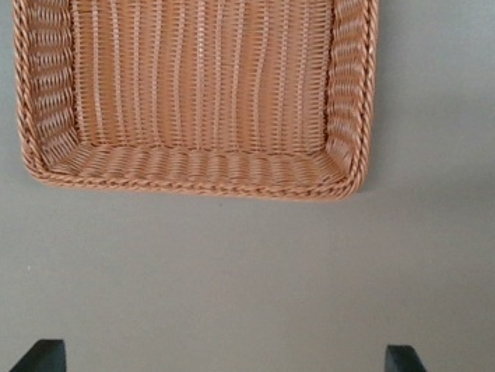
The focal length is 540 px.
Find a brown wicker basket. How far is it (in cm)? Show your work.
Pixel: (195, 65)
Opposite edges: (15, 57), (374, 71)
Apparent span = sqrt((374 - 15)**2 + (71 - 57)**2) = 359 px
Real span ~ 35.0 cm
Distance = focal length * real span / apparent span = 540 * 35.0 / 359 = 52.6 cm
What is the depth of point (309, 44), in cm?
57.3
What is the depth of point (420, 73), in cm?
57.4
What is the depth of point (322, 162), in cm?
58.5
